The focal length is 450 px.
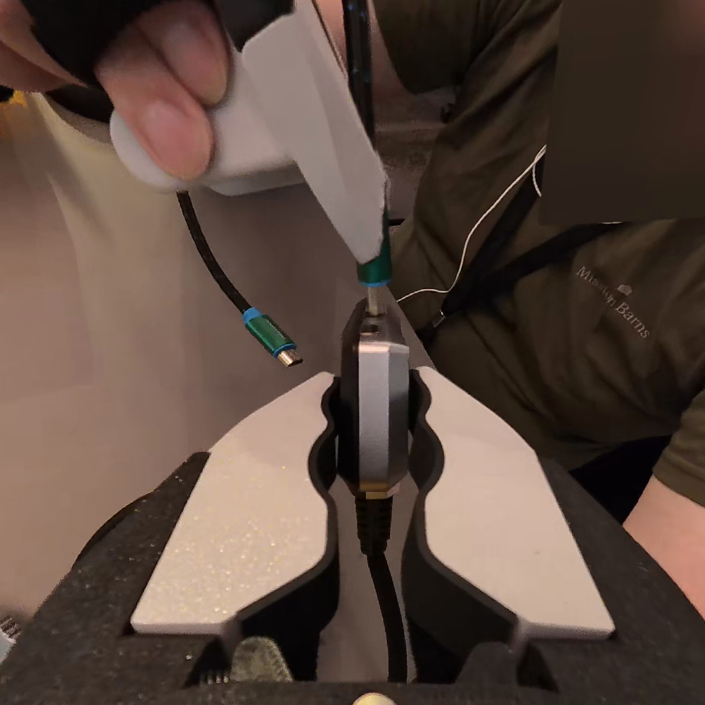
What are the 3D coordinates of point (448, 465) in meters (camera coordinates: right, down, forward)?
(0.020, 0.023, 0.088)

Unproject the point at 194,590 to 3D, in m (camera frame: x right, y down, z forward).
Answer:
(-0.023, 0.036, 0.065)

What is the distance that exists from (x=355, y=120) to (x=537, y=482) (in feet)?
0.31

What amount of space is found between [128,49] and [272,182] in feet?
0.20

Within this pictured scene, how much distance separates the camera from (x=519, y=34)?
344 millimetres

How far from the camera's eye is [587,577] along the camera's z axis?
2.52 inches

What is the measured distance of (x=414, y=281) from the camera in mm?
457

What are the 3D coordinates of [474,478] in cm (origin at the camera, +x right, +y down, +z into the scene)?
(2.4, 2.5, 8.5)

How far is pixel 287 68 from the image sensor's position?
10.5cm

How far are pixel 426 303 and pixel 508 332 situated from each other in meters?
0.08

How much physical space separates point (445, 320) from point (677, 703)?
15.29 inches

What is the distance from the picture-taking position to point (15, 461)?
23.9cm

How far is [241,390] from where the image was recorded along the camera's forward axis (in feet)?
0.99

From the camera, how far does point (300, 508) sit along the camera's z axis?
0.259 feet

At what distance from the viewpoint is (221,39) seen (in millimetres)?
111

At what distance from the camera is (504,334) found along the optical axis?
400 mm
